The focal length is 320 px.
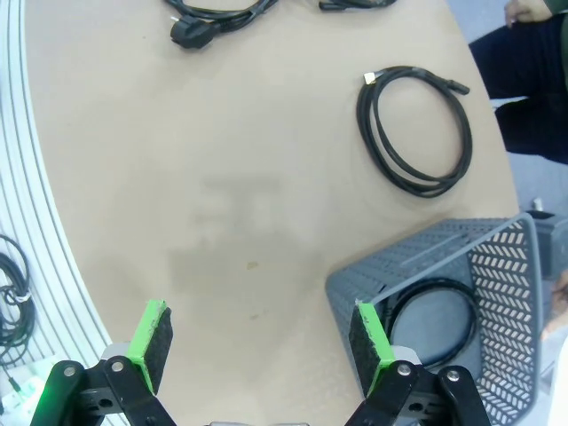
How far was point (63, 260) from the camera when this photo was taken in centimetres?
30.6

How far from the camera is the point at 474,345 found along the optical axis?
406 mm

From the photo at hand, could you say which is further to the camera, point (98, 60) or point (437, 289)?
point (437, 289)

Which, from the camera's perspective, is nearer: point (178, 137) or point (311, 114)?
point (178, 137)

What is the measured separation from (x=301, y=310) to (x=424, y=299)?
16.4cm

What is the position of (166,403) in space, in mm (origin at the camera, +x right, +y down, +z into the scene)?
(-144, 224, 335)

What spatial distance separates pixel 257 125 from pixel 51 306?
324 millimetres

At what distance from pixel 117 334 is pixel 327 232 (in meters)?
0.27

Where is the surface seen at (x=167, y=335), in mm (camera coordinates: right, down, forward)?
(-51, 50, 128)

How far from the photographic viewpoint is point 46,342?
0.998ft

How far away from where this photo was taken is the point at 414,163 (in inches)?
14.68

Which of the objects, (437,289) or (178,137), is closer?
(178,137)

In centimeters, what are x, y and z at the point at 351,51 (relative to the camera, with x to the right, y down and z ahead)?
(8.1, -20.7, 35.1)

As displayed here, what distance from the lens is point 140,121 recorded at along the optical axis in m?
0.31

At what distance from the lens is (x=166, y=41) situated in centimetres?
31.2

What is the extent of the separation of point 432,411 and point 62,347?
0.40 metres

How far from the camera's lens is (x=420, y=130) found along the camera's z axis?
14.66 inches

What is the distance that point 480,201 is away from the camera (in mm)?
396

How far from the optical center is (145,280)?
1.066 ft

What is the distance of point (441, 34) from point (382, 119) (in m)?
0.18

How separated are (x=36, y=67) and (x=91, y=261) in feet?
0.84
